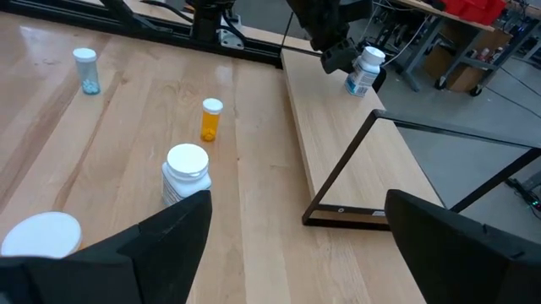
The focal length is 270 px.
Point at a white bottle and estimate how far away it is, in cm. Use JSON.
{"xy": [184, 168], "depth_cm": 25.4}
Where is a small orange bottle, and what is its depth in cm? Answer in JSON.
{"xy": [213, 105], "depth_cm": 36.4}
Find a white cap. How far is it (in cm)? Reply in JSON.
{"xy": [46, 236], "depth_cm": 19.7}
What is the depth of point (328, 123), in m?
0.439
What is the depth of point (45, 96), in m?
0.375
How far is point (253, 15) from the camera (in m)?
3.075
